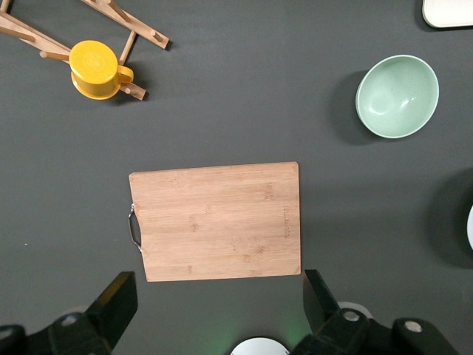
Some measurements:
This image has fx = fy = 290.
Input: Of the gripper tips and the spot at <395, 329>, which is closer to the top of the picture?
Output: The gripper tips
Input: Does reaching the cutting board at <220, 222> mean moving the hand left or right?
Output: Left
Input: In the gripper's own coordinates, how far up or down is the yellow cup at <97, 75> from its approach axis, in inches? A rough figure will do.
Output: 8 inches up
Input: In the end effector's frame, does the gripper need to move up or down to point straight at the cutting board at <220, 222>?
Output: Down
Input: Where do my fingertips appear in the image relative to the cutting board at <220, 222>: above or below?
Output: Below
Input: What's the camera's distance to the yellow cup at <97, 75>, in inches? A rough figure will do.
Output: 17 inches
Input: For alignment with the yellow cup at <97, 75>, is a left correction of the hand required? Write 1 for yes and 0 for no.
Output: 1
